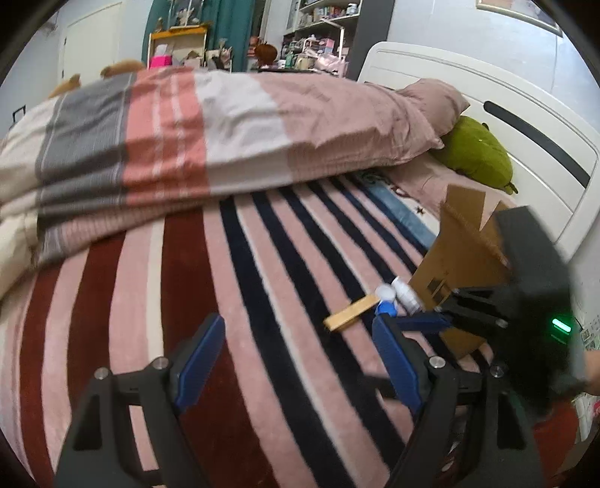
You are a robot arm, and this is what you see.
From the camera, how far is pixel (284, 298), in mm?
Around 293 mm.

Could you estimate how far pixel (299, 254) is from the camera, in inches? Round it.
Around 14 in.

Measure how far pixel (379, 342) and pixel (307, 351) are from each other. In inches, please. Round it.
They're about 6 in apart.

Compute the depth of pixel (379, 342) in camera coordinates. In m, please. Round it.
Approximately 0.10 m.

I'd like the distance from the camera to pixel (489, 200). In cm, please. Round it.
I'd say 47 cm.

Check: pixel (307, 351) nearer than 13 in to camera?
Yes.

